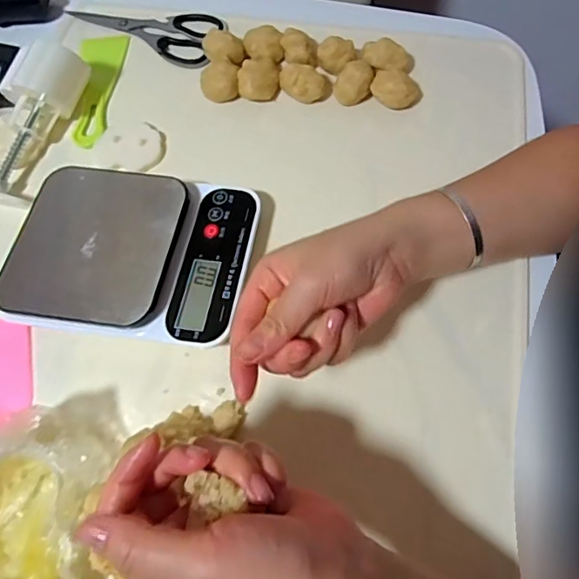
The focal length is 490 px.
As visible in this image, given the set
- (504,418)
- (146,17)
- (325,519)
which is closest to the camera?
(325,519)

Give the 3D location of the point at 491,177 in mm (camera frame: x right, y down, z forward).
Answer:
(151, -84, 339)

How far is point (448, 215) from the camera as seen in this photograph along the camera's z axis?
1.029 ft

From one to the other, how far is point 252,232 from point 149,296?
8.8 cm

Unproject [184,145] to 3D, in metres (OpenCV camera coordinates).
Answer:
(-0.097, -0.138, 0.456)

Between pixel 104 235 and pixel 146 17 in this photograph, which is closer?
pixel 104 235

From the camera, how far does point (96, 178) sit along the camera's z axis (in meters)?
0.413

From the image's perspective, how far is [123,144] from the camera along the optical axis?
45.5 cm

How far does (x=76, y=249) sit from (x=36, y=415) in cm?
11.8

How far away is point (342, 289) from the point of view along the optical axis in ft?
0.964

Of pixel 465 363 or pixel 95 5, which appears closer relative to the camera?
pixel 465 363

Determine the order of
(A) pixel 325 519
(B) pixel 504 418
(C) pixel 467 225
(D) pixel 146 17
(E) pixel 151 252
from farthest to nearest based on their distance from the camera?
(D) pixel 146 17
(E) pixel 151 252
(B) pixel 504 418
(C) pixel 467 225
(A) pixel 325 519

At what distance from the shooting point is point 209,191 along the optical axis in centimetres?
41.3

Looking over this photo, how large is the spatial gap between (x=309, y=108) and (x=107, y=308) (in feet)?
0.803

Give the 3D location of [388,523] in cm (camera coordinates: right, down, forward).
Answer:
(6.8, 14.7, 35.0)

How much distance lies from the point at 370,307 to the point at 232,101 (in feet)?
0.856

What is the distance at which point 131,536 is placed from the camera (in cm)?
23.9

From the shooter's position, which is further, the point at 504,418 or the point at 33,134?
the point at 33,134

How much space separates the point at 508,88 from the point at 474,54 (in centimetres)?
5.1

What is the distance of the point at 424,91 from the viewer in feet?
1.435

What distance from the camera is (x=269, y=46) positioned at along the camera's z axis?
17.76 inches

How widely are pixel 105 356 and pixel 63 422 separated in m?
0.065

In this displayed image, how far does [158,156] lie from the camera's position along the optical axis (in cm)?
45.3
